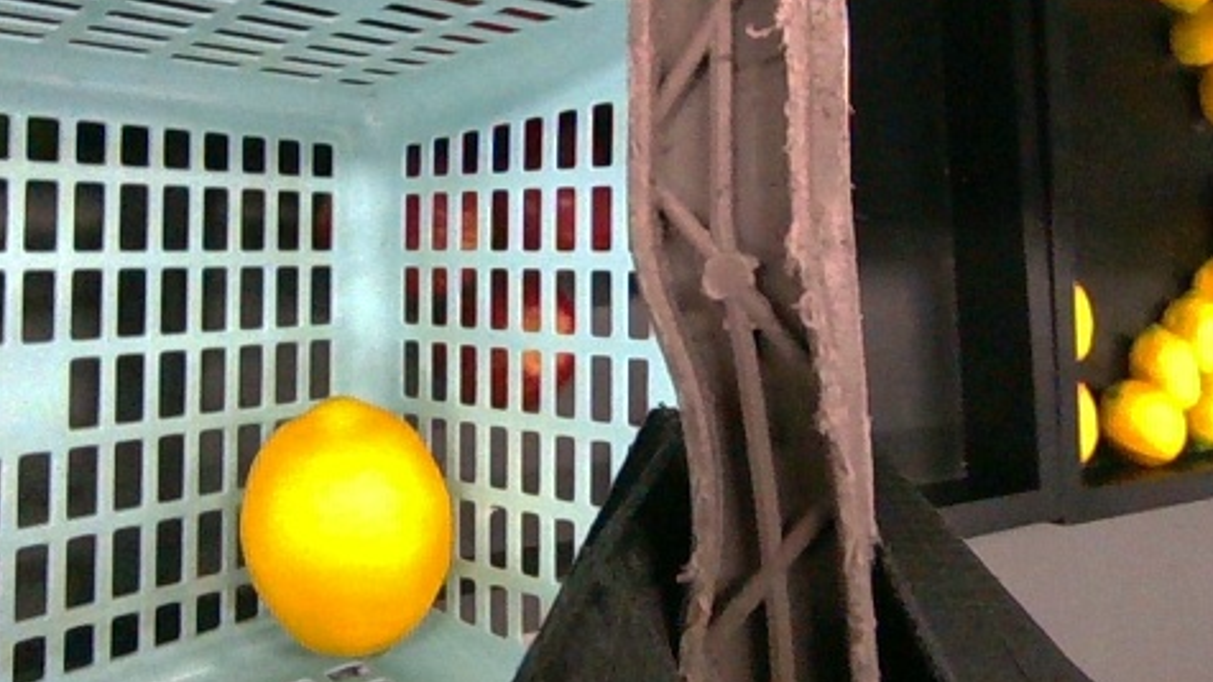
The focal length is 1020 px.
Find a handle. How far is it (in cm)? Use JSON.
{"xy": [734, 108], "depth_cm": 7.7}
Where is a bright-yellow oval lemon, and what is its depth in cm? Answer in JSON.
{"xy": [348, 527], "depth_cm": 31.1}
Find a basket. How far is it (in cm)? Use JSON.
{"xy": [85, 231], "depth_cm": 31.4}
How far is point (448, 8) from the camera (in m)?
0.274
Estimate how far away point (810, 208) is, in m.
0.072
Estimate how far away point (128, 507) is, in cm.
31.9
